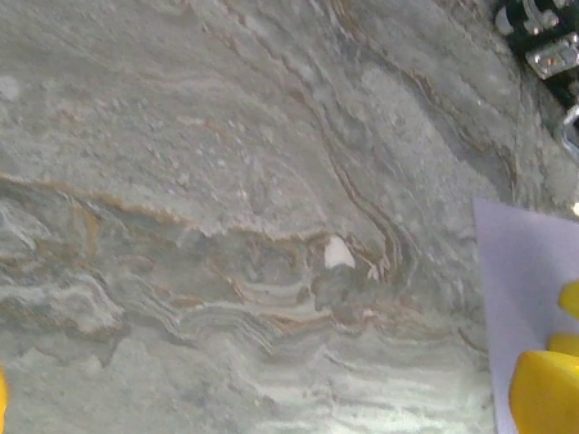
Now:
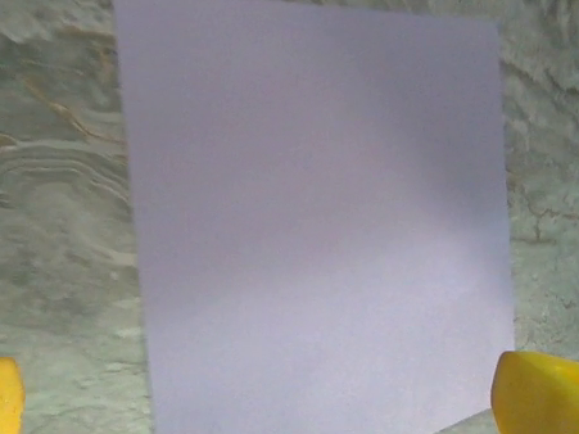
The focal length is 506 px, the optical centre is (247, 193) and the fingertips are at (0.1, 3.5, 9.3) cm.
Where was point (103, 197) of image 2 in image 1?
[251, 344]
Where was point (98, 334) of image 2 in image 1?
out of view
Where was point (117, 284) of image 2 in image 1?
[258, 410]
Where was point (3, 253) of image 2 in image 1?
[191, 382]
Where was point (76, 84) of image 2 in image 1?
[239, 264]
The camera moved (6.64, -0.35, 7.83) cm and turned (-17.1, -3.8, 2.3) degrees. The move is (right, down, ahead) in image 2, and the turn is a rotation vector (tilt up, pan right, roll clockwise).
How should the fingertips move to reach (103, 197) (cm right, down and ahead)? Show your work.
Match in image 1: (251, 344)
Lens distortion: small
With the camera's turn undone = (251, 344) rotated by (17.1, 3.8, -2.3) degrees = (287, 188)
Parallax in x = 287 - 103 = 184 px
Pixels from centre = 287 - 247 = 40 px
Depth = (focal length · move right - pixels from centre · move ahead) / parallax = (506 · 6.64 - 40 · 7.83) / 184 = (3359.84 - 313.2) / 184 = 3046.64 / 184 = 16.6 cm
Right of the camera = (x - centre x) · depth / focal length = (103 - 247) · 16.6 / 506 = -4.7 cm
Down from the camera = (y - centre y) · depth / focal length = (197 - 193) · 16.6 / 506 = 0.1 cm
Offset = (right, down, depth) - fingertips = (-4.7, 0.1, 16.6) - (0.1, 3.5, 9.3) = (-4.8, -3.4, 7.3) cm
Between the fingers? no
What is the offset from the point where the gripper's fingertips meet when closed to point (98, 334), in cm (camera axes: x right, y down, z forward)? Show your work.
Match in image 1: out of view, so can't triangulate
Depth ≈ 16.4 cm
Right of the camera = (x - centre x) · depth / focal length = (98 - 247) · 16.4 / 506 = -4.8 cm
Down from the camera = (y - centre y) · depth / focal length = (334 - 193) · 16.4 / 506 = 4.6 cm
Offset = (right, down, depth) - fingertips = (-4.8, 4.6, 16.4) - (0.1, 3.5, 9.3) = (-4.9, 1.1, 7.1) cm
Between the fingers? no
